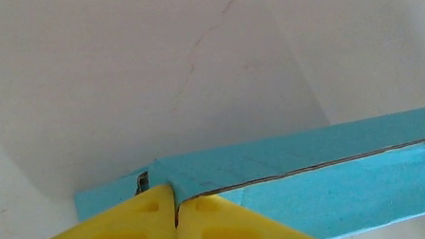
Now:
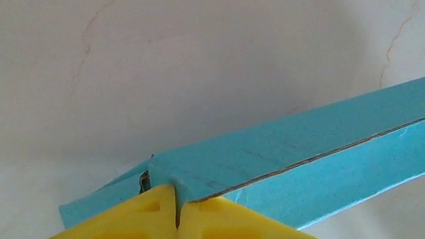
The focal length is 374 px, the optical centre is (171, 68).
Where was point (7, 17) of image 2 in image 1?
[126, 30]
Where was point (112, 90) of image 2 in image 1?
[210, 109]
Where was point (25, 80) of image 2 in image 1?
[136, 90]
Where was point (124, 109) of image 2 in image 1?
[219, 129]
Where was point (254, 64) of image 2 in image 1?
[338, 100]
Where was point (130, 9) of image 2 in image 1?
[231, 34]
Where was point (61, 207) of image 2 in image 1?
hidden
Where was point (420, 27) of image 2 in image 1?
out of view
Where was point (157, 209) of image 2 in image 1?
on the gripper
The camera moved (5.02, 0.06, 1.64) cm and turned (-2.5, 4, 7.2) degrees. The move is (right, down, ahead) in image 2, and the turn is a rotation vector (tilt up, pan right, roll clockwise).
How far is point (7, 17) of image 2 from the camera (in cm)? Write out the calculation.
Same point in image 1: (126, 30)
Lens distortion: small
With the camera's turn undone = (126, 30) rotated by (2.5, -4, -7.2) degrees = (93, 21)
Parallax in x = 93 - 7 = 86 px
Pixels from centre = 93 - 171 = -78 px
Depth = (focal length · move right - pixels from centre · move ahead) / parallax = (374 · 5.02 - (-78) · 1.64) / 86 = (1877.48 - (-127.92)) / 86 = 2005.4 / 86 = 23.3 cm
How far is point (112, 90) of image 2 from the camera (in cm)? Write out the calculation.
Same point in image 1: (210, 109)
Lens distortion: small
With the camera's turn undone = (210, 109) rotated by (2.5, -4, -7.2) degrees = (187, 89)
Parallax in x = 187 - 112 = 75 px
Pixels from centre = 187 - 171 = 16 px
Depth = (focal length · move right - pixels from centre · move ahead) / parallax = (374 · 5.02 - 16 · 1.64) / 75 = (1877.48 - 26.24) / 75 = 1851.24 / 75 = 24.7 cm
